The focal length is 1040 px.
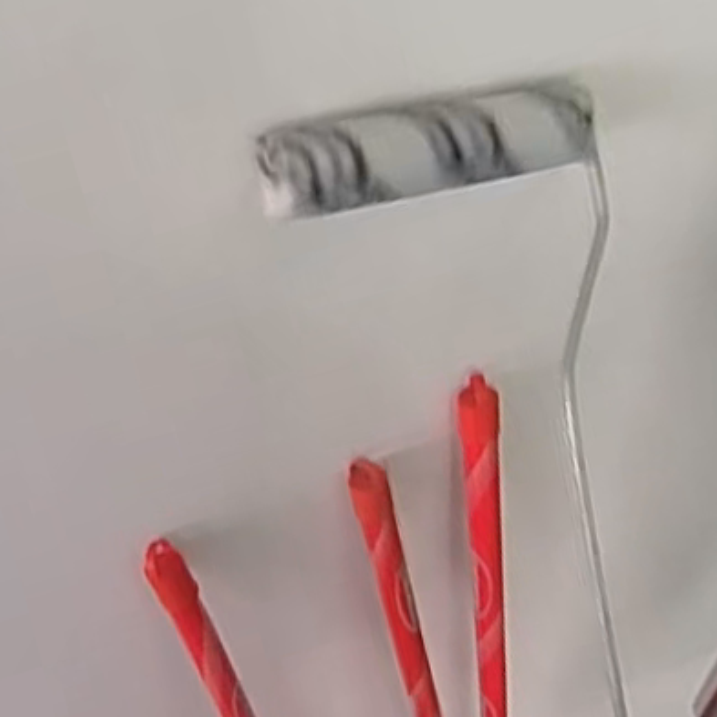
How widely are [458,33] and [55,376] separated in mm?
304

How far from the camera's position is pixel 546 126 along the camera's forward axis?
476 millimetres

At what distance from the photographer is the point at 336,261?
60.5 centimetres

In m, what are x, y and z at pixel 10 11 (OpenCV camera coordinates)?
(-0.176, -0.171, 0.529)

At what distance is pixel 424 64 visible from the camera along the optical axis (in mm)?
637

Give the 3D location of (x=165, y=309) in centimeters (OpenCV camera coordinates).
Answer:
(-11.2, -2.7, 59.2)

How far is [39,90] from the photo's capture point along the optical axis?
54.9 centimetres

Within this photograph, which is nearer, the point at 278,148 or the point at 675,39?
the point at 278,148

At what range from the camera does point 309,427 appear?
625 mm

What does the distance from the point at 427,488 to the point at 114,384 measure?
0.222 meters

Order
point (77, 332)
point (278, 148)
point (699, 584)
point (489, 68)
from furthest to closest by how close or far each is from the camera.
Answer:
point (699, 584)
point (489, 68)
point (77, 332)
point (278, 148)

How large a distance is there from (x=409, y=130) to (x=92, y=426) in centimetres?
25.1

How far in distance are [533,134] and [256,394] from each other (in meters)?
0.226

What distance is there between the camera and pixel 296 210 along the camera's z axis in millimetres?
431

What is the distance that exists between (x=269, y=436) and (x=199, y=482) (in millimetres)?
50

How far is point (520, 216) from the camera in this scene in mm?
598

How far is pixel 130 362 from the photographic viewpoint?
58.7 centimetres

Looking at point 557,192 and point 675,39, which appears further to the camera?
point 675,39

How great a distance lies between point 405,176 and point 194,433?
227 millimetres

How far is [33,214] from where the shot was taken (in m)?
0.558

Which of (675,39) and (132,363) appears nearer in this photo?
(132,363)

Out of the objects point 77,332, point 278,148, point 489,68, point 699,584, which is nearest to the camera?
point 278,148

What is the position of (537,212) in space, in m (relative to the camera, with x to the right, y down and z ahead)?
(0.094, -0.076, 0.595)
